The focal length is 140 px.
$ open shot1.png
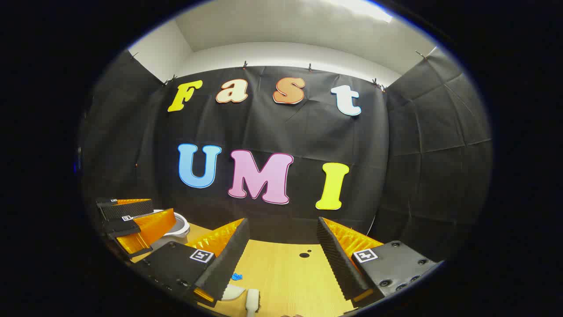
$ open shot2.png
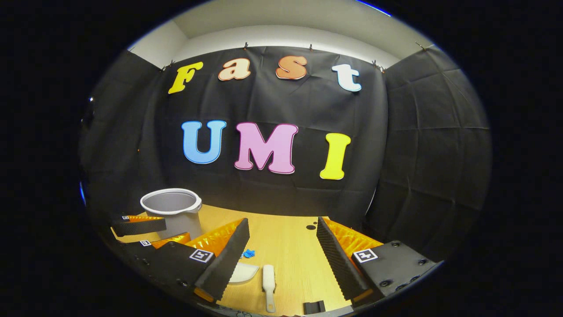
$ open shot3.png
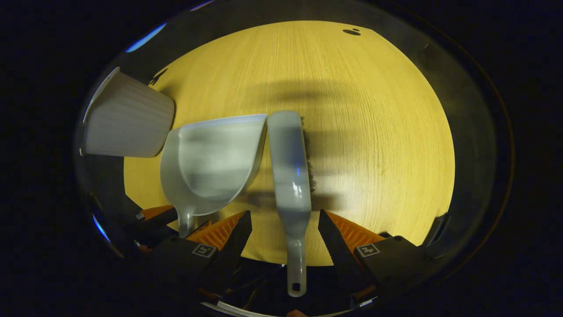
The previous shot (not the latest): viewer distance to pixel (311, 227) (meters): 0.685
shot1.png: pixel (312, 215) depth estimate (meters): 0.718
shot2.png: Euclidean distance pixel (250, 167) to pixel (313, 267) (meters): 0.632
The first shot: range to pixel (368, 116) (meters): 0.711
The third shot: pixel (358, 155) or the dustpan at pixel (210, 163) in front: pixel (358, 155)
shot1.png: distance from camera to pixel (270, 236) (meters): 0.724
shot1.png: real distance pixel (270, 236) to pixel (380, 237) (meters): 0.674
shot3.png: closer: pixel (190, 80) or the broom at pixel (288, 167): broom at pixel (288, 167)
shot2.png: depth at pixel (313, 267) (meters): 0.358
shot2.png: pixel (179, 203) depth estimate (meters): 0.423
